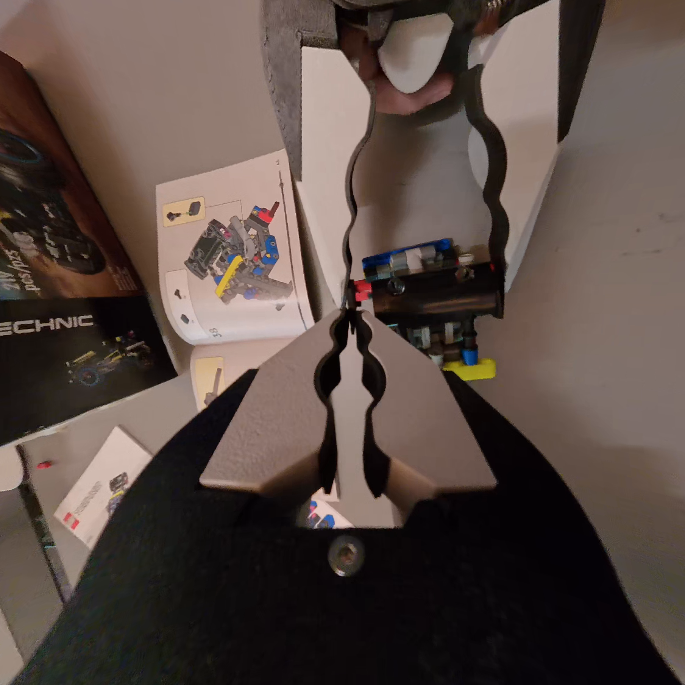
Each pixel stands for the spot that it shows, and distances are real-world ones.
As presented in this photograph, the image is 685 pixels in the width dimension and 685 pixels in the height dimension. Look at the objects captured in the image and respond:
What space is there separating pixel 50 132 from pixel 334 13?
25.2 cm

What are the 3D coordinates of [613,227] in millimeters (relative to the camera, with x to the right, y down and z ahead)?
(162, -68, 178)

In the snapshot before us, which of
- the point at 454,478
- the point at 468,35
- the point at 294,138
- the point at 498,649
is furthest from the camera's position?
the point at 468,35

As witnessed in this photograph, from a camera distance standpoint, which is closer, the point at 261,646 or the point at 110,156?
the point at 261,646

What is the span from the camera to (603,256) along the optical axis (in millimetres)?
181

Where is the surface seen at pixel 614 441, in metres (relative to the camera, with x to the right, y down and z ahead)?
(0.181, 0.066, 0.197)

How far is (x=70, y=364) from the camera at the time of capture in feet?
0.593

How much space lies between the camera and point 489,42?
10.8cm

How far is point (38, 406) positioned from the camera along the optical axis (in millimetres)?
161

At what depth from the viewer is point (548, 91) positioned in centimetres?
10.4

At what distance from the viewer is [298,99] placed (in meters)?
0.110

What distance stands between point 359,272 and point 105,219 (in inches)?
7.99

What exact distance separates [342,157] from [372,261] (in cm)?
7.6

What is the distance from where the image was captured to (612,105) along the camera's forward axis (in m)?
0.169

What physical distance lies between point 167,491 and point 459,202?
0.209 m

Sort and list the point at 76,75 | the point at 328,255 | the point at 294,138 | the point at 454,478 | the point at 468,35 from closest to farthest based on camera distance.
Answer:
1. the point at 454,478
2. the point at 294,138
3. the point at 328,255
4. the point at 468,35
5. the point at 76,75

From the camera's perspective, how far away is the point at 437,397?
0.086 meters

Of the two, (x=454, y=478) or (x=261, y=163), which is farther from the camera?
(x=261, y=163)

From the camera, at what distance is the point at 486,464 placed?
0.221ft

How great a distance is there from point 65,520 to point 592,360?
18.62 inches

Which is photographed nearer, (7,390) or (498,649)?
(498,649)

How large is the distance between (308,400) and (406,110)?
0.529ft

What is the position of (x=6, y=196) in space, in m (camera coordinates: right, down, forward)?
(-0.194, -0.084, 0.183)
